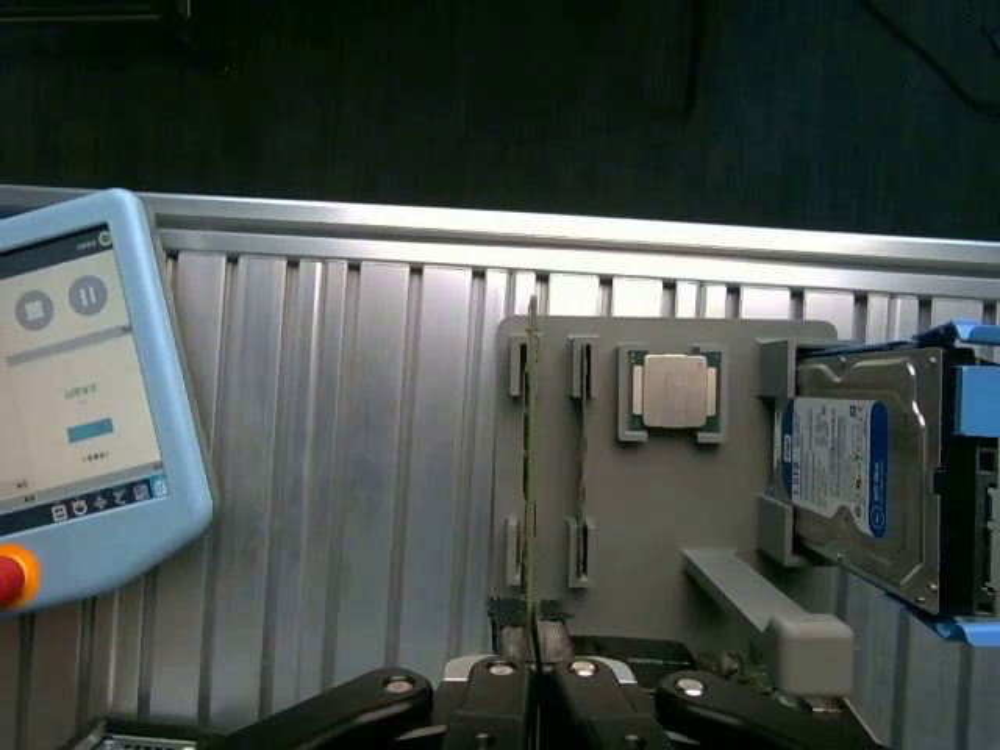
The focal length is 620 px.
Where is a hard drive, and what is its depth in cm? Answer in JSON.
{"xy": [886, 488], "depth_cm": 25.6}
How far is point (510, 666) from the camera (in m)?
0.113
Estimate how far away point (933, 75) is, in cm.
122.3
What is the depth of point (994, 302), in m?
0.379
